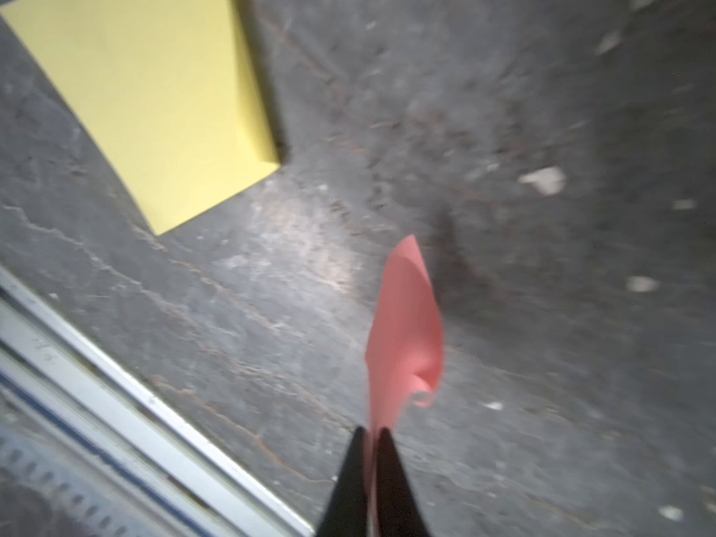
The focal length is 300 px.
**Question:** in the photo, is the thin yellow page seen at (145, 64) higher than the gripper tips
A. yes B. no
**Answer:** A

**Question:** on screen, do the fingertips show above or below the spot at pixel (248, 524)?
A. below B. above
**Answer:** B

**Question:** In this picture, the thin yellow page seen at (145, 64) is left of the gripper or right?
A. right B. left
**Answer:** B

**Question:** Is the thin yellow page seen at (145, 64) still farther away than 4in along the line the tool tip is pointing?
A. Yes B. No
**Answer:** B

